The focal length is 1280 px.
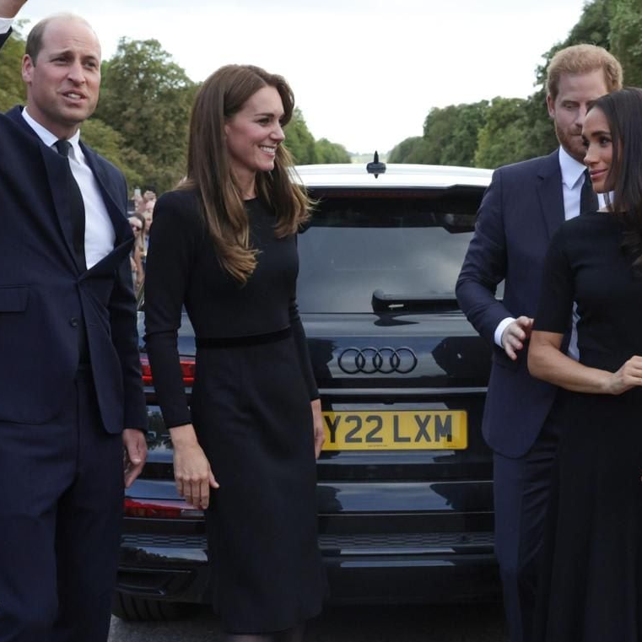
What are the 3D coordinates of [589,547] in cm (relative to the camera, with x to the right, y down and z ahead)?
(73, 61, 345)

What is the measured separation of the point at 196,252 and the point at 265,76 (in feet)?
1.75

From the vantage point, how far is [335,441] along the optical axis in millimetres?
4316

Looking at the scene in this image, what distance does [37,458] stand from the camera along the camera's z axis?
3338 mm

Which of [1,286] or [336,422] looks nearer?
[1,286]

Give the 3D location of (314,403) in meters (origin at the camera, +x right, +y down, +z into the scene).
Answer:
(-0.02, 0.25, 3.86)

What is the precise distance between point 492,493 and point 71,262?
1.69m

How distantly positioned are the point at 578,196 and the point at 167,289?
1350 mm

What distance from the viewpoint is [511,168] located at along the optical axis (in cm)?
412

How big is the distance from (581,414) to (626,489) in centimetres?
24

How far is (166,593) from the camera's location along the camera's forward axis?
434 centimetres

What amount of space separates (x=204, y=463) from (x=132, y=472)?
32 cm

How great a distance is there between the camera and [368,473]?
14.1ft

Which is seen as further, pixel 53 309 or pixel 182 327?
pixel 182 327

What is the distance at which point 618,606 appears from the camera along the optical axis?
11.2 ft

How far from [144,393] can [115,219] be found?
2.61ft

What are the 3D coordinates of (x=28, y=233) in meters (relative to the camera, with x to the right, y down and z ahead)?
(-0.77, -0.23, 3.35)

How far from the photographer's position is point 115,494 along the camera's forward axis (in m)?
3.59

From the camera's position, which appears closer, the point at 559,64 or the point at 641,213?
the point at 641,213

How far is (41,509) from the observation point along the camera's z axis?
3325mm

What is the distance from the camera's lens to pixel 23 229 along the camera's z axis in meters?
3.34
